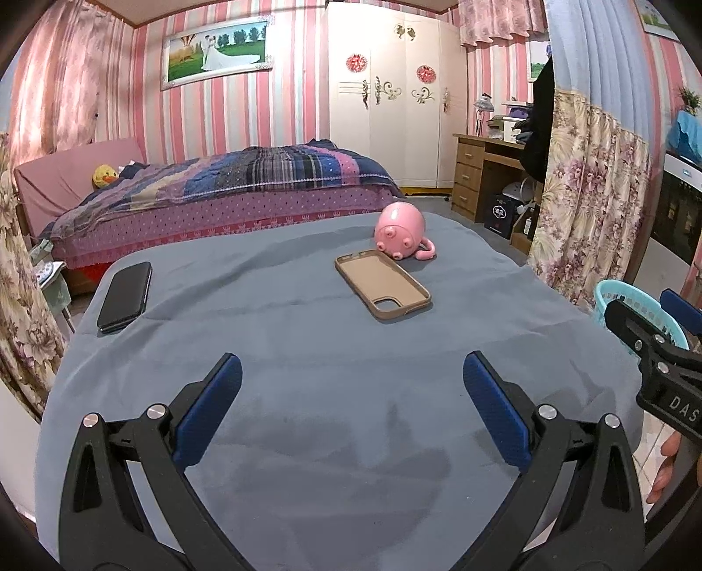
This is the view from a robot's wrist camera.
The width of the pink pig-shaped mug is 8.2 cm.
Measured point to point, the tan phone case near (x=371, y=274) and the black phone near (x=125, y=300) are 35.3 cm apart.
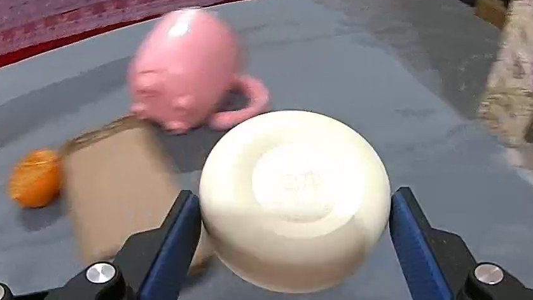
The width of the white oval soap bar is 5.6 cm.
